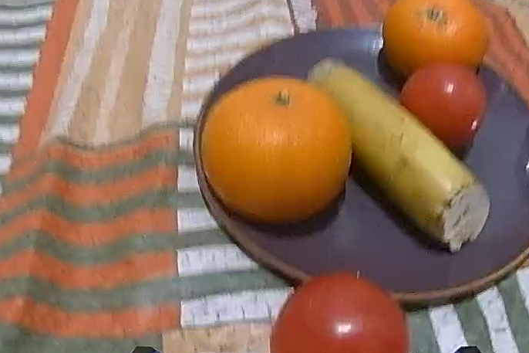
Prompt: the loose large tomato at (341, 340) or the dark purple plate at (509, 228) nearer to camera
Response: In the depth comparison of the loose large tomato at (341, 340) and the dark purple plate at (509, 228), the closer one is the loose large tomato.

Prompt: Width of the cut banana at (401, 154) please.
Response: The estimated width of the cut banana at (401, 154) is 1.4 in.

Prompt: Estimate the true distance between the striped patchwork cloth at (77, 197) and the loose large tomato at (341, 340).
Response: The segment joining the striped patchwork cloth at (77, 197) and the loose large tomato at (341, 340) has a length of 6.2 in.

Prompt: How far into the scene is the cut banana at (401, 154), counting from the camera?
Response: The depth at the cut banana at (401, 154) is 8.1 in.

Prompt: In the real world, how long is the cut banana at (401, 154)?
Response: The longest measurement of the cut banana at (401, 154) is around 4.6 in.

